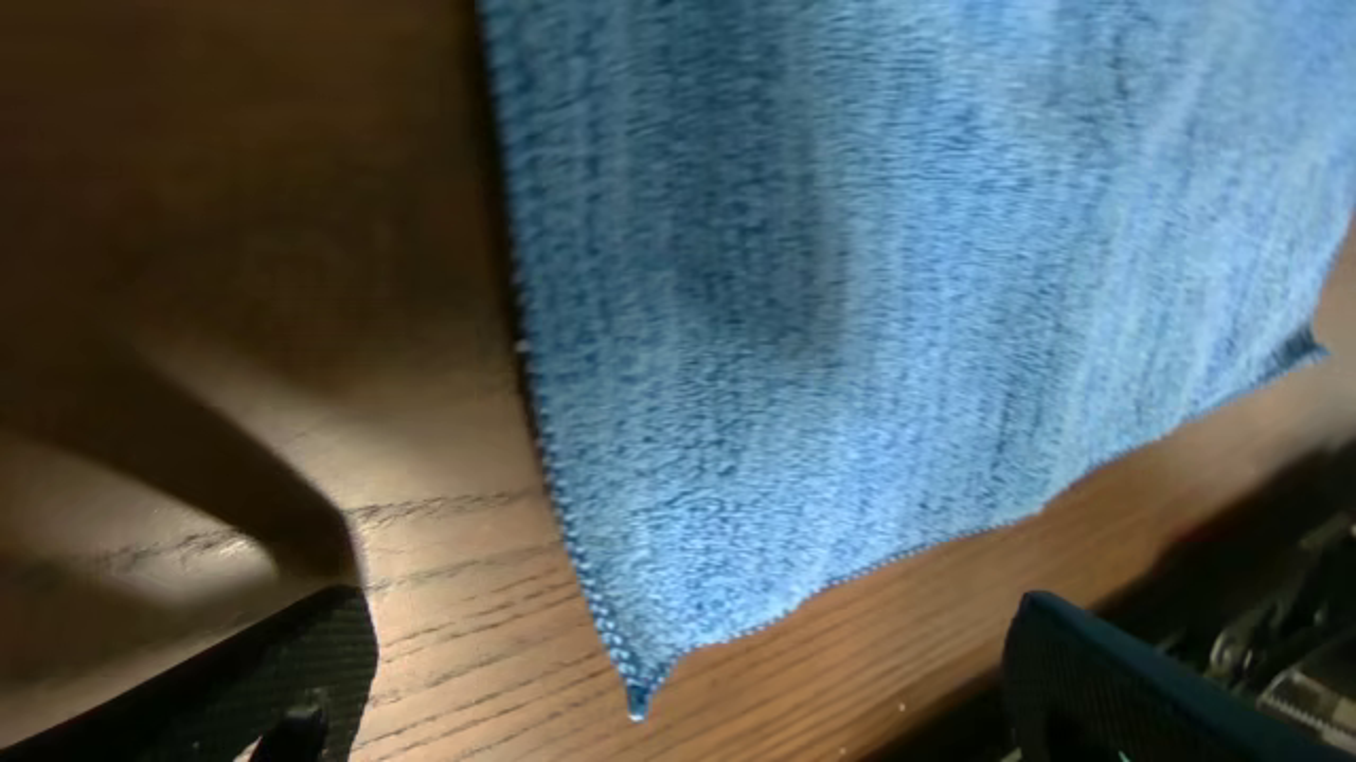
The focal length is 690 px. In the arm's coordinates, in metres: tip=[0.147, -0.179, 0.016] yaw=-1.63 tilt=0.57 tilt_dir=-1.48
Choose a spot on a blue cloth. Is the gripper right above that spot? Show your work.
Blue cloth: pixel (929, 231)
Going straight down, the gripper lands at: (587, 526)
Error right in the picture ~ 0.075 m
Error up in the picture ~ 0.045 m
Picture right, in the arm's axes = (cos(yaw), sin(yaw)) = (cos(-1.63), sin(-1.63)) = (-0.059, -0.998)
Picture up, in the arm's axes = (-sin(yaw), cos(yaw)) = (0.998, -0.059)
Move = error right * picture right + error up * picture up = 0.075 * (-0.059, -0.998) + 0.045 * (0.998, -0.059) = (0.040, -0.078) m
Target = tip + move = (0.147, -0.179) + (0.040, -0.078) = (0.187, -0.257) m
Distance to move = sqrt(0.040**2 + (-0.078)**2) = 0.088 m
Lined up (within 0.02 m)? 0.088 >= 0.02, so no
